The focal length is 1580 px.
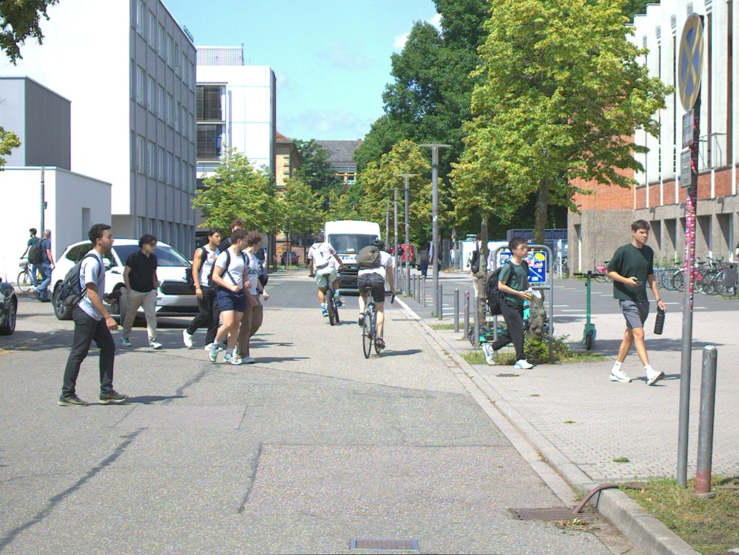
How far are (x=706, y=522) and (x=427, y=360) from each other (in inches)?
554

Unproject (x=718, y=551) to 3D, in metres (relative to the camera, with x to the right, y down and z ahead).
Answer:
(1.72, 1.34, 7.77)

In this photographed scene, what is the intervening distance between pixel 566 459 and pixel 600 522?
2688mm

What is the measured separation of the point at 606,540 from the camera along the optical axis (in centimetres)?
876

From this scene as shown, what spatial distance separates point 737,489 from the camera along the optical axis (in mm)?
10290

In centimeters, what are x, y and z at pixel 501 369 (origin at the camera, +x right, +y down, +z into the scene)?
(172, 119, 2054)

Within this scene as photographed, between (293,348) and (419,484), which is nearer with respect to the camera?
(419,484)

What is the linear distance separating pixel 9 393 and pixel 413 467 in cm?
660

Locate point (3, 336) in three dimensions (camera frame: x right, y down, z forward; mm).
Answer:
(-5895, 953, 25525)

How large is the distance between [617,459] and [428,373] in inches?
327

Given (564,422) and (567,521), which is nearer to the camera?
(567,521)

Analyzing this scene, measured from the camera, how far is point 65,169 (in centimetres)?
6057

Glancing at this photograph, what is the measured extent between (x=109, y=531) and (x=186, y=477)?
2.17 m

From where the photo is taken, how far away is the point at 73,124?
69863mm

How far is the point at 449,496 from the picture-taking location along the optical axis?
1048 cm

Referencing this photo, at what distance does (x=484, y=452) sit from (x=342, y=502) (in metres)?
2.95

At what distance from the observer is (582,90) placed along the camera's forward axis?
21818 millimetres

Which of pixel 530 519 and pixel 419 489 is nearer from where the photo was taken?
pixel 530 519

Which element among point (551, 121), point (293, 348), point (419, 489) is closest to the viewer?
point (419, 489)

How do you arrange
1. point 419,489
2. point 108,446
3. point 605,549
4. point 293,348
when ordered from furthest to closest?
point 293,348 > point 108,446 > point 419,489 > point 605,549

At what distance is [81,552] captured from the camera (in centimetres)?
823

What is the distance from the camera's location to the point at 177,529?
9.07m

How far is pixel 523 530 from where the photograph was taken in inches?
359
